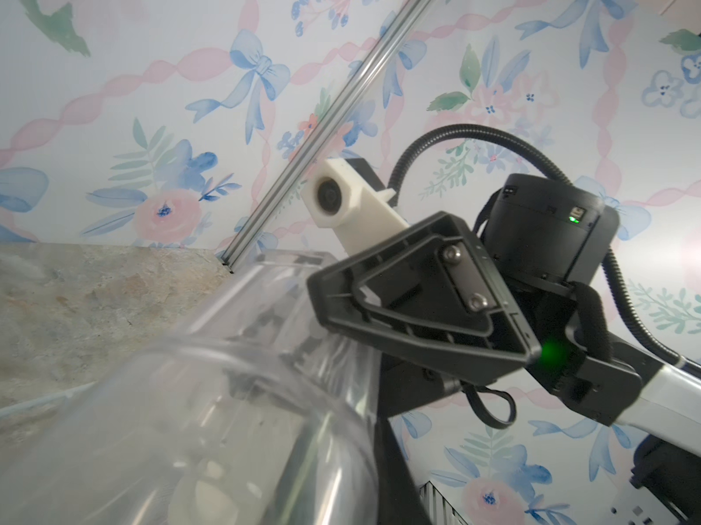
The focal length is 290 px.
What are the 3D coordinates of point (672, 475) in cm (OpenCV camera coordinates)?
(32.5, 20.1, 30.6)

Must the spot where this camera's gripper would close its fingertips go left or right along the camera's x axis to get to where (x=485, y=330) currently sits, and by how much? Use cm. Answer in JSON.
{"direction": "right", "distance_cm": 5.4}

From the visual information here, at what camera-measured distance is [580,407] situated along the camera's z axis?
0.649 ft

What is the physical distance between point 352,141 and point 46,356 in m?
0.67

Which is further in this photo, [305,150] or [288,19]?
[305,150]

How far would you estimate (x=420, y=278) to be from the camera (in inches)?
5.08

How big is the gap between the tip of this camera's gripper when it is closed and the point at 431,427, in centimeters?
70.1

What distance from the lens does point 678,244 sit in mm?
566

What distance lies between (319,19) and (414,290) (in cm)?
58.1

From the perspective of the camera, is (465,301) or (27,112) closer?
(465,301)

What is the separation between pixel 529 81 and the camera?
0.64 metres

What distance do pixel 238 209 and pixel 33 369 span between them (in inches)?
19.28

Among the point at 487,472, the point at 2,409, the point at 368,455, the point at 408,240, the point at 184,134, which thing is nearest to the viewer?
the point at 368,455

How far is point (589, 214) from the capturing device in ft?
0.51

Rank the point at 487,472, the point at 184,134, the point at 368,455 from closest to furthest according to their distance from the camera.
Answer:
the point at 368,455
the point at 184,134
the point at 487,472

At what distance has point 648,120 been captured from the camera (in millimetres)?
577

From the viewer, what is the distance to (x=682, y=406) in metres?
0.22

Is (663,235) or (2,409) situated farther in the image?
(663,235)

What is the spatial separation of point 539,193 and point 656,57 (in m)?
0.69

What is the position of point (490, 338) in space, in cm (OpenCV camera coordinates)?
(5.3, 2.7, 11.2)

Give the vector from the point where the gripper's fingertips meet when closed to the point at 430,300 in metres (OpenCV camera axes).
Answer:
(0.039, -0.038, 0.033)

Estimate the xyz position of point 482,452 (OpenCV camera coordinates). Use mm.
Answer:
(294, 400, 663)

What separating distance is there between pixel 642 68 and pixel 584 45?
0.354 ft

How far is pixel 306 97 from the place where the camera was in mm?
639

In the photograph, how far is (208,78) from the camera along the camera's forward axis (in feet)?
1.46

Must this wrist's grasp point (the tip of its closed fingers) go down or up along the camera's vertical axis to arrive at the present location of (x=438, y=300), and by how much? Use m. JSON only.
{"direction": "up", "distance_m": 0.038}

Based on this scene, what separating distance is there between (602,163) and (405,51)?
47.1 cm
